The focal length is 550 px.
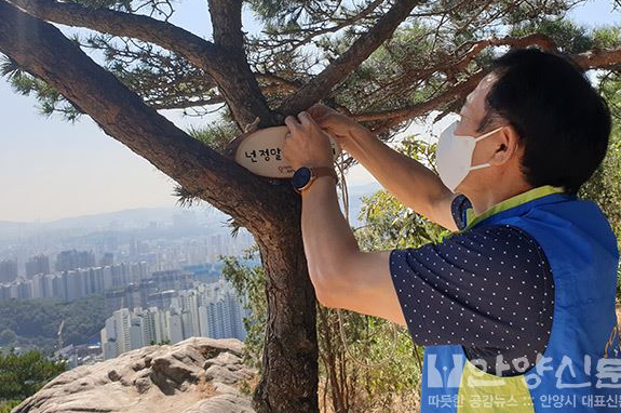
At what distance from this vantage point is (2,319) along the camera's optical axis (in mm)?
18788

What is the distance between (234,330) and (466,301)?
8.92m

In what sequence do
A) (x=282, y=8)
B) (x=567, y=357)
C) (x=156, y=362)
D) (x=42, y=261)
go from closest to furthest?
(x=567, y=357)
(x=282, y=8)
(x=156, y=362)
(x=42, y=261)

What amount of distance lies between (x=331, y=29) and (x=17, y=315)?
64.2 feet

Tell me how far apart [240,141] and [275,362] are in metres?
0.61

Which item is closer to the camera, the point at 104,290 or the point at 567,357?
the point at 567,357

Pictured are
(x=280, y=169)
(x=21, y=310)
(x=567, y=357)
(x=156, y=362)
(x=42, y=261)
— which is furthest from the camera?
(x=42, y=261)

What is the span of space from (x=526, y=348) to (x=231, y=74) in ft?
3.48

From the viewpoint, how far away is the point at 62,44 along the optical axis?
1211mm

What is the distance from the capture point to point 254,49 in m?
2.78

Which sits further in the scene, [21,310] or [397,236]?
[21,310]

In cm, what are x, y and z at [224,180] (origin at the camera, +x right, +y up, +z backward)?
(-20, 6, -126)

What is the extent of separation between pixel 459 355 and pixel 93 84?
95 centimetres

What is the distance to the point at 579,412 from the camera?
0.72 meters

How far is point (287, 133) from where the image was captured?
3.92 feet

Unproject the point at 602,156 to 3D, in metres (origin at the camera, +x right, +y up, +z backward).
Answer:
(0.46, 0.08, -0.86)

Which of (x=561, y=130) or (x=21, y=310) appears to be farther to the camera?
(x=21, y=310)

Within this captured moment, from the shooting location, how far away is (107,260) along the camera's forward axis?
23498 millimetres

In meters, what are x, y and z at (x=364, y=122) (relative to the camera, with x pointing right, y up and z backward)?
(0.29, 0.46, -2.98)

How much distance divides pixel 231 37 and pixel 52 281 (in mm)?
22661

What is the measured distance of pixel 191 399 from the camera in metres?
5.37

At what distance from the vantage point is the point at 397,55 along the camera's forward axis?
3307 millimetres

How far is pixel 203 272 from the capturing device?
56.0 ft
